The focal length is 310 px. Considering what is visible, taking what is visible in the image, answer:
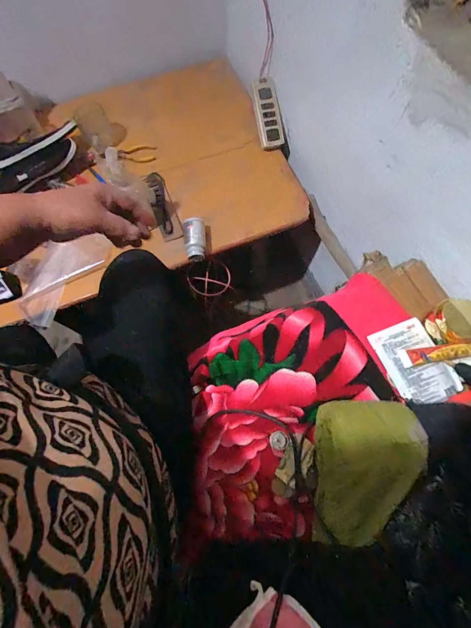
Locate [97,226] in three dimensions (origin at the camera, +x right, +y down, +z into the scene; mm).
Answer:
(-168, -107, 363)

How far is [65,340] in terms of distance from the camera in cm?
73.6

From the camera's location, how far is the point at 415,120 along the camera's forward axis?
0.478 metres

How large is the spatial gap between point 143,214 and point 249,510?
1.397 ft

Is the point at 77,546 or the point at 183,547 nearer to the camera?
the point at 77,546

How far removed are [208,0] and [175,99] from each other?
233 millimetres

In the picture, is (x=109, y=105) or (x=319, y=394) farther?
(x=109, y=105)

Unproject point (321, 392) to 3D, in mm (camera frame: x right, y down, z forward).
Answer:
(123, 110, 460)

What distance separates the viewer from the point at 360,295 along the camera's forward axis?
528mm

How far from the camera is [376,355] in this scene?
48.8 centimetres

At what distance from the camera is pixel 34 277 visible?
0.697 m

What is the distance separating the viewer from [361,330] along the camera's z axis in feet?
1.643

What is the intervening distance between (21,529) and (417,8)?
2.244 feet

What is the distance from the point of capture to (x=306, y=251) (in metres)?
1.009

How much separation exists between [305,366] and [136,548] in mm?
322

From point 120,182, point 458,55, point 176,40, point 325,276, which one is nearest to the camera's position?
point 458,55

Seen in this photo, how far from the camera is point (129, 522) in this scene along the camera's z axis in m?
0.229

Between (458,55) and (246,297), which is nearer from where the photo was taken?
(458,55)

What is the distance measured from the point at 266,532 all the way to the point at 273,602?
79 mm

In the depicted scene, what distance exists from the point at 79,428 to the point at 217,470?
0.274 metres

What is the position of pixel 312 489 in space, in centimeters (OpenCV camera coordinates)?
(10.0, 22.8, 42.8)

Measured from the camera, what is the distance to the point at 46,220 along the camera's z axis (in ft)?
1.106

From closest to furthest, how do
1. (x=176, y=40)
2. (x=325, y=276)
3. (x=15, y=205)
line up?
(x=15, y=205)
(x=176, y=40)
(x=325, y=276)
